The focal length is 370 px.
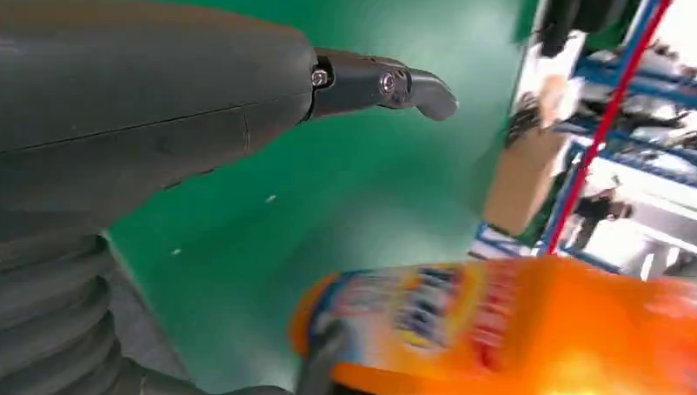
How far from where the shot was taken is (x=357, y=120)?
1.240 feet

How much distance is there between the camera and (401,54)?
392 millimetres

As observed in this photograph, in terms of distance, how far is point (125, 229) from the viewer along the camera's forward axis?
23.8 centimetres

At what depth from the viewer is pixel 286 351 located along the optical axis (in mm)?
453

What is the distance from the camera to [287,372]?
1.568 feet

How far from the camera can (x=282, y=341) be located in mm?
437

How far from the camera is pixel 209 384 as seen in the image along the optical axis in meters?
0.37
